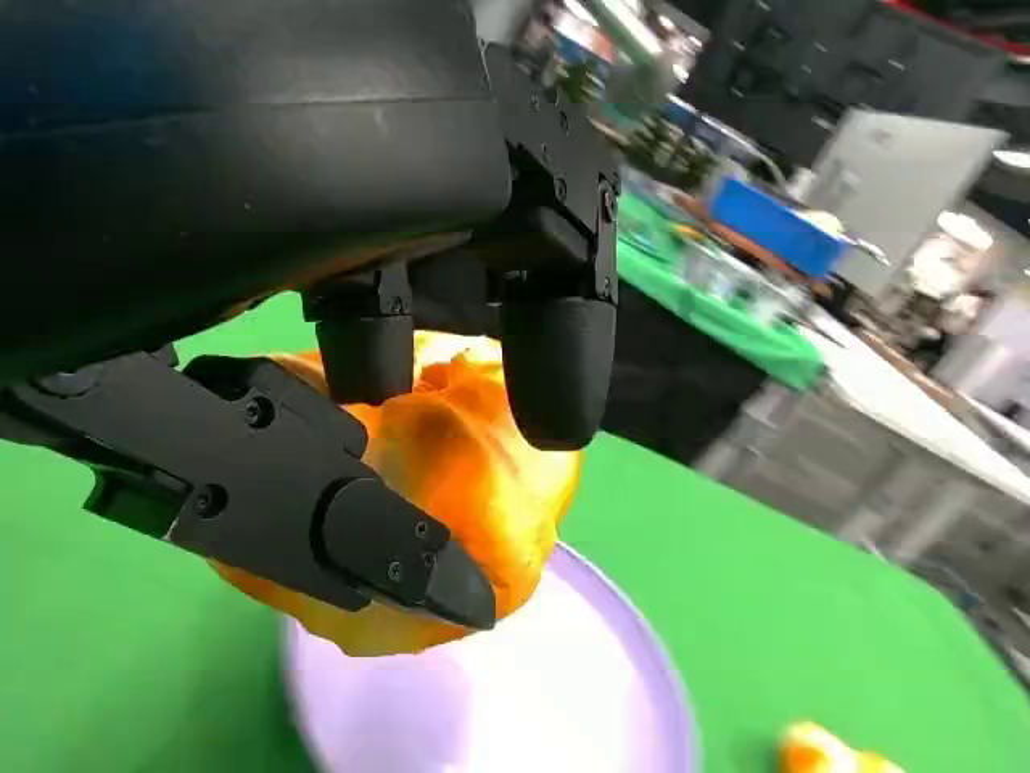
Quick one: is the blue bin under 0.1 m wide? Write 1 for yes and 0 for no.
1

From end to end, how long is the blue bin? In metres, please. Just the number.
0.228

